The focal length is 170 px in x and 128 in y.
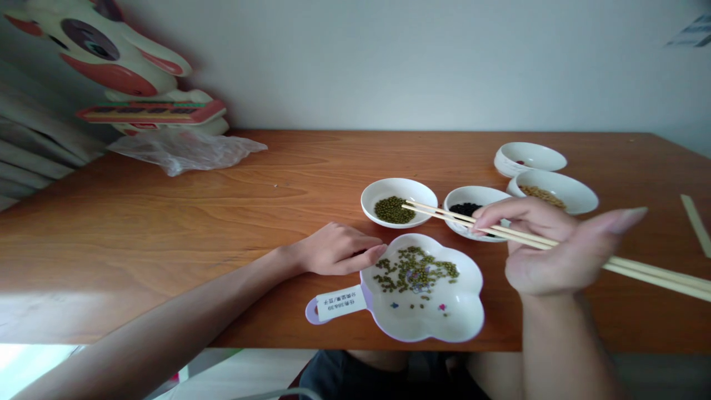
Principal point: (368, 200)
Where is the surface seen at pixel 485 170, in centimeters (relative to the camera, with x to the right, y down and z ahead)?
(26.1, -8.9, 38.6)

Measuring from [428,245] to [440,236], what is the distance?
0.175ft

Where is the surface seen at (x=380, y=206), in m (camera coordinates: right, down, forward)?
(0.021, 0.013, 0.307)

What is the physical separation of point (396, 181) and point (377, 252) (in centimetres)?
15.5

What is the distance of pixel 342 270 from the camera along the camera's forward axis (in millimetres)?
204

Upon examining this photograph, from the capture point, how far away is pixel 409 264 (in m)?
0.245

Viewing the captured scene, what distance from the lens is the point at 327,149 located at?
0.446 metres

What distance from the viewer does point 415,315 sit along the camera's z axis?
205 millimetres

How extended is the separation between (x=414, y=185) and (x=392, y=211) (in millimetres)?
69

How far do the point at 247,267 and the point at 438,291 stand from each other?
0.242 meters

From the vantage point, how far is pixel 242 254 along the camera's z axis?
264 millimetres

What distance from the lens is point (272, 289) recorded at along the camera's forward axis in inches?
8.76

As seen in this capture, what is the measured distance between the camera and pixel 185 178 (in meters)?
0.379

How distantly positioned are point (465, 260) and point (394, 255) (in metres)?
0.093

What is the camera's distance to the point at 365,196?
27.8cm

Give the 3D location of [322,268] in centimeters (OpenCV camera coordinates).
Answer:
(-5.7, 11.1, 21.2)

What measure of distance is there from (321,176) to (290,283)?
26.4 cm

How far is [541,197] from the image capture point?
1.022 ft
